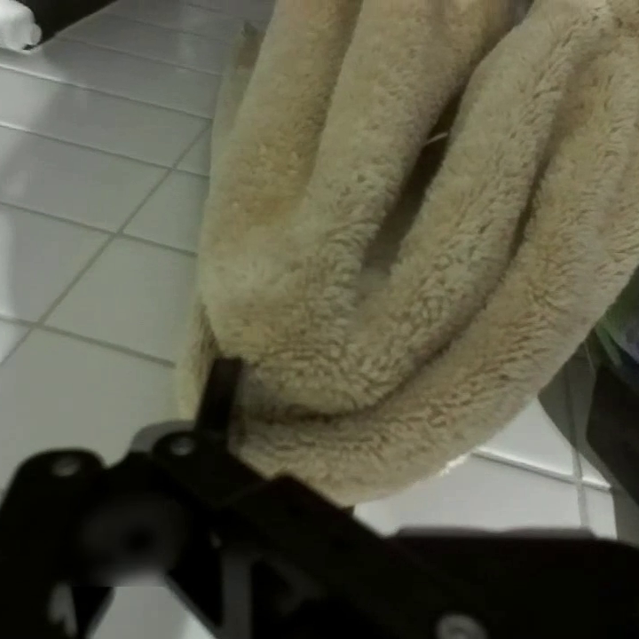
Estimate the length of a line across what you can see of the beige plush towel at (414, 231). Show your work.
Physical size ≈ 13.3 cm
Edges: (207, 202), (636, 264)
Size in the image = √((636 - 207)² + (264 - 202)²) = 433 px
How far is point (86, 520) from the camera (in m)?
0.095
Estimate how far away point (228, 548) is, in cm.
9.4
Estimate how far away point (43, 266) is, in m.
0.301
